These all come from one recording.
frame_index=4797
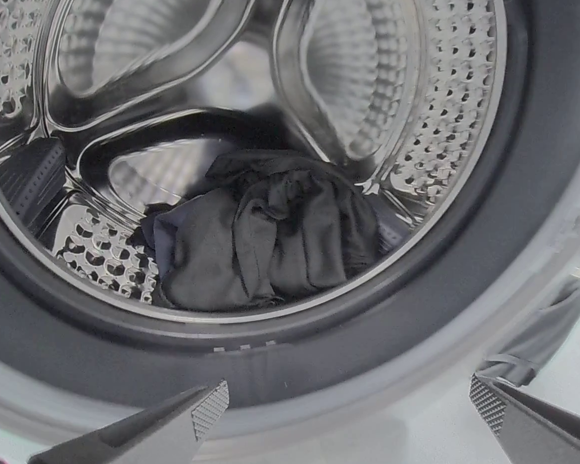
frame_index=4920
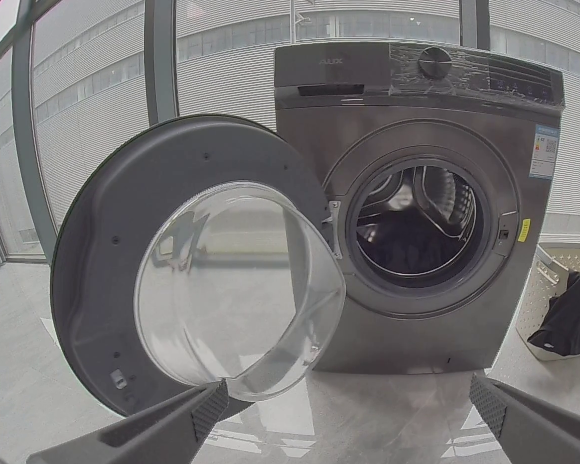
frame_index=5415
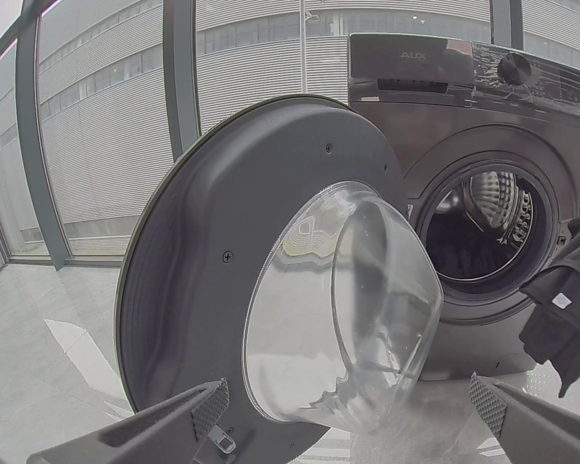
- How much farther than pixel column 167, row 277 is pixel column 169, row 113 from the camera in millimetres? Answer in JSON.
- {"answer_mm": 975}
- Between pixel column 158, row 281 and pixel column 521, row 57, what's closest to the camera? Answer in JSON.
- {"answer": "pixel column 158, row 281"}
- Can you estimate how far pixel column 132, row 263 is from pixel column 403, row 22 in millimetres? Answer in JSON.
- {"answer_mm": 1317}
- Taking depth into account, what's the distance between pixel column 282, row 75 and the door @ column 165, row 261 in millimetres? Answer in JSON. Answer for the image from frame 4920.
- {"answer_mm": 378}
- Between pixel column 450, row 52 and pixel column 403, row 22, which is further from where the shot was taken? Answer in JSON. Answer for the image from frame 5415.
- {"answer": "pixel column 403, row 22"}
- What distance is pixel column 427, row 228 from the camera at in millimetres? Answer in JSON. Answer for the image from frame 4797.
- {"answer_mm": 184}
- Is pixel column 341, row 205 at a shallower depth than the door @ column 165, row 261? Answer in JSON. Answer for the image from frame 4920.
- {"answer": false}
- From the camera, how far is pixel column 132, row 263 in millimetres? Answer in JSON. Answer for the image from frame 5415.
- {"answer_mm": 145}
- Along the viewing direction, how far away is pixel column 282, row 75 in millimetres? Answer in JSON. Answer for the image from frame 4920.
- {"answer_mm": 446}
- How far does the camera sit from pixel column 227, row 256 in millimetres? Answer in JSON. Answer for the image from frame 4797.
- {"answer_mm": 223}
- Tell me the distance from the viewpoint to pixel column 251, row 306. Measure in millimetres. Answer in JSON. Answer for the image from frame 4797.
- {"answer_mm": 214}
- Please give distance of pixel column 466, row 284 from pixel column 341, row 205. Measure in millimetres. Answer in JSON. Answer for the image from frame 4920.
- {"answer_mm": 352}
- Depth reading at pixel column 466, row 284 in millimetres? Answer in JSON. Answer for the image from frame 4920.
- {"answer_mm": 506}
